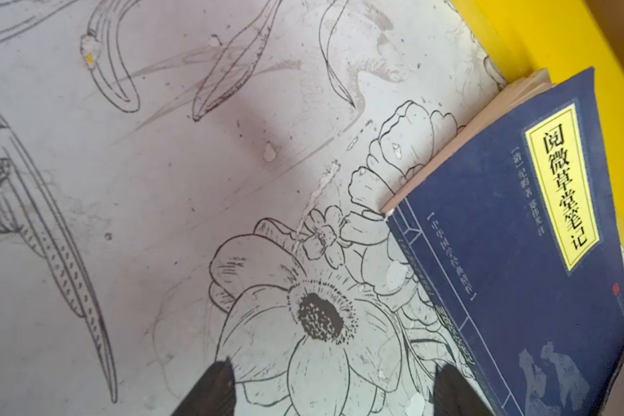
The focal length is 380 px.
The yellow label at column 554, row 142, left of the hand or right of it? Right.
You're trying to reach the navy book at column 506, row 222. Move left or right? Right.
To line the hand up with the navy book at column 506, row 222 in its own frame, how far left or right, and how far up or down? Right: 0.095 m / down: 0.026 m.
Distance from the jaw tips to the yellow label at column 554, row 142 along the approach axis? 0.127 m.
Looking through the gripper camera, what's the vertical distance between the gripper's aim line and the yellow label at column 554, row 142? Up: 0.008 m.
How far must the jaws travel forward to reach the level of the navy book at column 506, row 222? 0.106 m.
